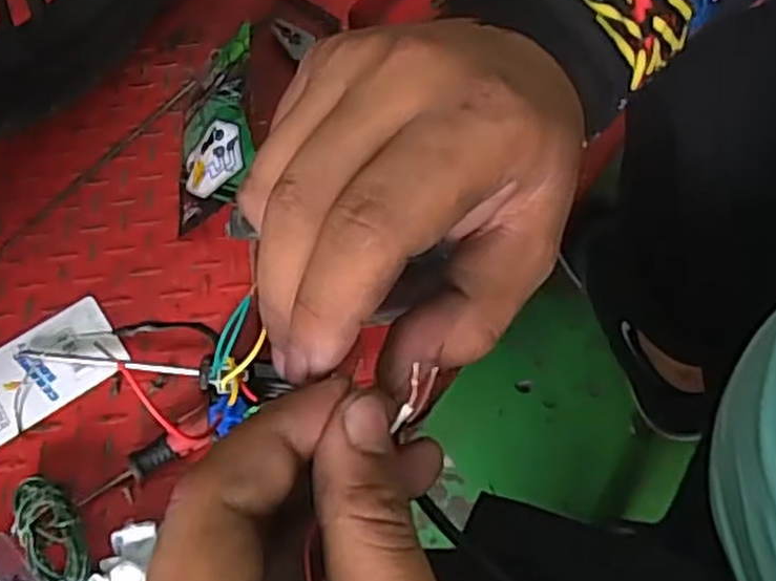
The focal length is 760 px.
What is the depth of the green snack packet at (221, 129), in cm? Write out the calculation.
Edge pixels: (249, 23), (180, 233)
Real size ≈ 18.8 cm
Apparent size = sqrt((249 - 180)^2 + (233 - 23)^2) = 221 px
Distance = focal length * real size / apparent size = 760 * 18.8 / 221 = 64.7 cm
